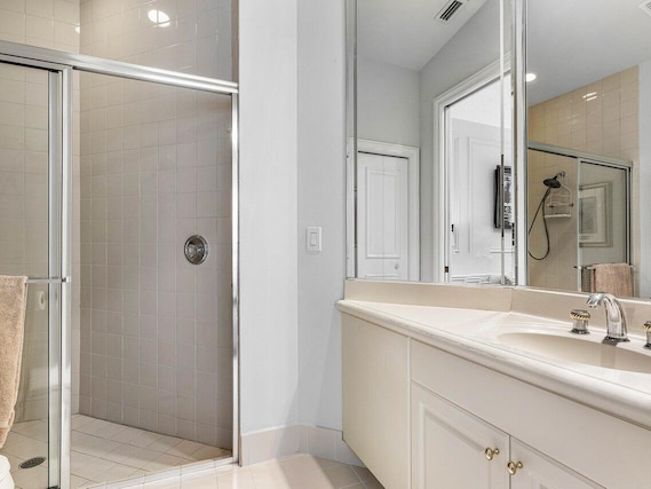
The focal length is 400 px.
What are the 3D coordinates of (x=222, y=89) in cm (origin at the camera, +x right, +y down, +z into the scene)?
(-48, -72, 186)

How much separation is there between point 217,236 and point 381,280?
2.92 ft

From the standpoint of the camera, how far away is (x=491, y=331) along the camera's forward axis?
114 cm

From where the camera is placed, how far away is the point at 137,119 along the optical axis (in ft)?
7.54

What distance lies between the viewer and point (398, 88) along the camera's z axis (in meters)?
1.77

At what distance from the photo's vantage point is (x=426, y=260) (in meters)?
1.68

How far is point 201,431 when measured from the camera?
6.93ft

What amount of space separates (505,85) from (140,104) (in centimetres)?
193

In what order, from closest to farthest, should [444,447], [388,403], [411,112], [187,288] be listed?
[444,447] → [388,403] → [411,112] → [187,288]

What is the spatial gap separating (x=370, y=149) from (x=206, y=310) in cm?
120

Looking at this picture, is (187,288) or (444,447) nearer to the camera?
(444,447)

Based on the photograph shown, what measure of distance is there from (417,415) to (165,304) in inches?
61.4

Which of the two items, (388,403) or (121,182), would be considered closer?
(388,403)

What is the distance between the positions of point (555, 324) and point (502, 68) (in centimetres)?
92

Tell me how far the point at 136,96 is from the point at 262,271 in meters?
1.31

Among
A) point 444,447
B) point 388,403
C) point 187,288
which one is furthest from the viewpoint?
point 187,288

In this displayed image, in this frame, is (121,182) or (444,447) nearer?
(444,447)

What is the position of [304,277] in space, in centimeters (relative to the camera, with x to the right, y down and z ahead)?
(-10, 16, 193)

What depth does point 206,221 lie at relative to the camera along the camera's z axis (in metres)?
2.13

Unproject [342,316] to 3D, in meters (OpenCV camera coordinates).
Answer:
(0.08, 0.33, 1.82)

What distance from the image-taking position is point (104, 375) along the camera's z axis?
92.5 inches

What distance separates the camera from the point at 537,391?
0.81m

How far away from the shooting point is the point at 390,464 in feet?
4.54
